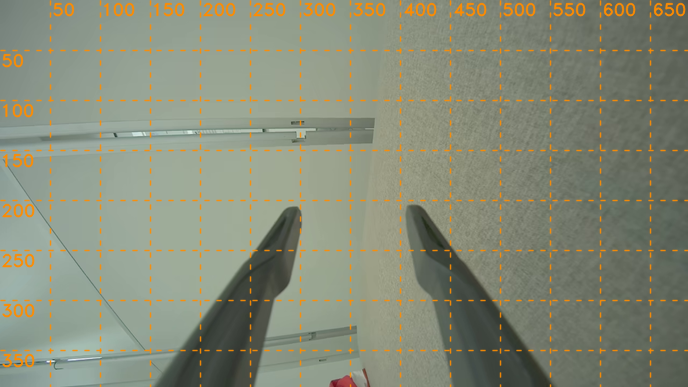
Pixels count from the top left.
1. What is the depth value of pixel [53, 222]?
73.5 cm
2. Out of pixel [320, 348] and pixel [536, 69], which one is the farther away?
Pixel [320, 348]
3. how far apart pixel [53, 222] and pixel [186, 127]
52.2 cm
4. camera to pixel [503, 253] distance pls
15.0 cm
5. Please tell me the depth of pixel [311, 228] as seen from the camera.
90.6 cm
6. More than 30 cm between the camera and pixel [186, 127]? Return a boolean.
True
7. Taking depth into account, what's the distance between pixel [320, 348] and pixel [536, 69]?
138.2 cm
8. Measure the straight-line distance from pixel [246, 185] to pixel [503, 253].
73.4 cm
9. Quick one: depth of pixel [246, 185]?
77.8 cm
